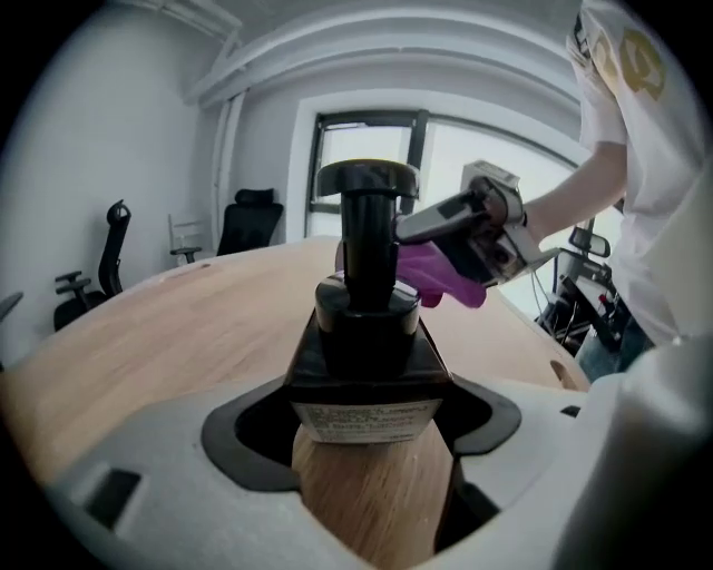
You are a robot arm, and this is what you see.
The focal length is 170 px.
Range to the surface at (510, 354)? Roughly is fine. around 18 centimetres
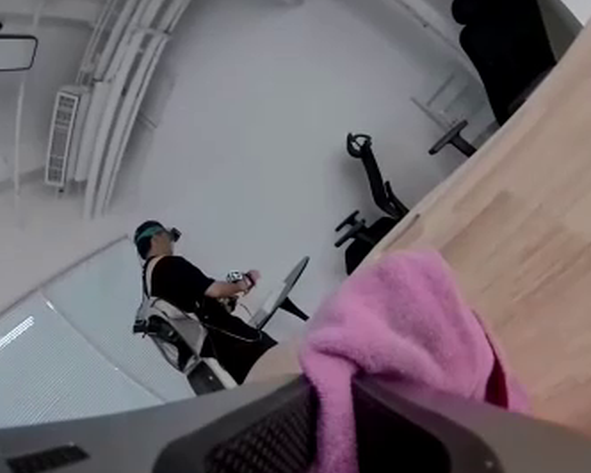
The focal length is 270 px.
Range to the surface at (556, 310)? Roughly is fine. around 11 centimetres
